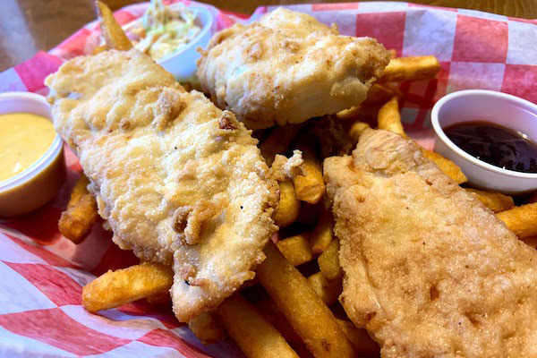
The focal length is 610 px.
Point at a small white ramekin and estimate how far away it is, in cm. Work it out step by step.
Position in the image: (189, 51)
Endpoints: (175, 79), (206, 9)
Size in pixels = sqrt((206 - 175)**2 + (79 - 9)**2) = 77 px
Actual size ~ 5.0 cm
Distance from the camera = focal length * actual size / size in pixels = 610 * 5.0 / 77 = 39.6 cm
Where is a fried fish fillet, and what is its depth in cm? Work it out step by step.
Position in the image: (166, 174)
Endpoints: (80, 58), (247, 278)
Size in pixels = sqrt((247 - 80)**2 + (278 - 58)**2) = 276 px
Actual size ~ 11.4 cm
Distance from the camera = focal length * actual size / size in pixels = 610 * 11.4 / 276 = 25.2 cm
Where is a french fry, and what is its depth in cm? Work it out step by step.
Position in the image: (126, 285)
Endpoints: (82, 299), (173, 272)
Size in pixels = sqrt((173 - 82)**2 + (299 - 272)**2) = 95 px
Actual size ~ 3.9 cm
Distance from the camera = focal length * actual size / size in pixels = 610 * 3.9 / 95 = 25.0 cm
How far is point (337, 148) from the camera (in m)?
0.302
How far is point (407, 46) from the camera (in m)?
0.378
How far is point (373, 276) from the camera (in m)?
0.239
